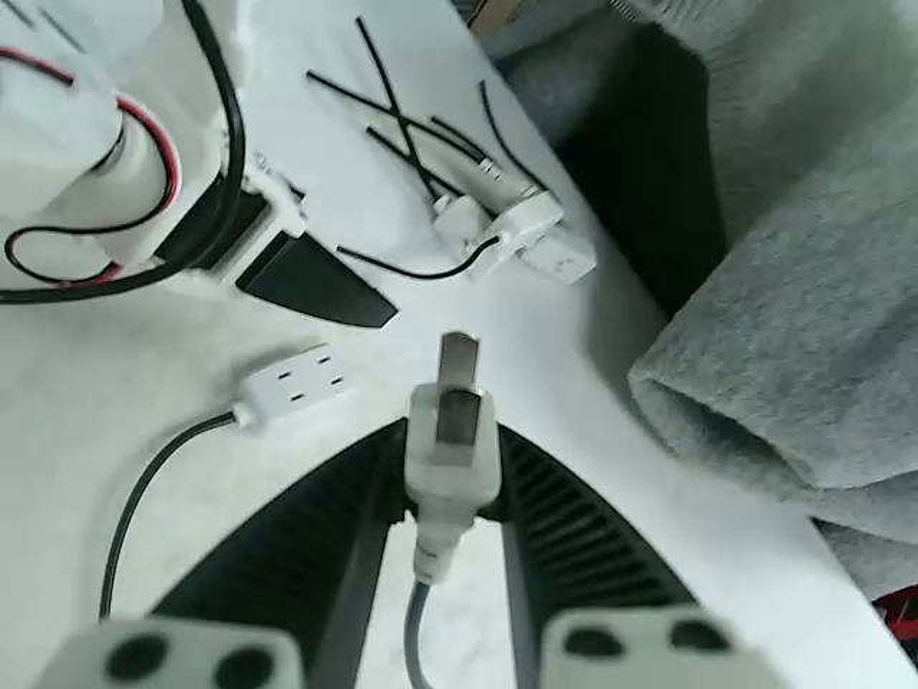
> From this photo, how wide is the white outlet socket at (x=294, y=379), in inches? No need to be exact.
1 in
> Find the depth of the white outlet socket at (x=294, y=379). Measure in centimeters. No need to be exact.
30 cm
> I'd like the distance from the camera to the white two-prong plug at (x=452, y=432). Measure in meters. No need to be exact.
0.12 m
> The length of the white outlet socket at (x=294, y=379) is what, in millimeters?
57 mm
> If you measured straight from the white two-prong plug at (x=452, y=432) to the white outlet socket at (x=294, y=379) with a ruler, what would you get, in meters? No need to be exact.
0.20 m
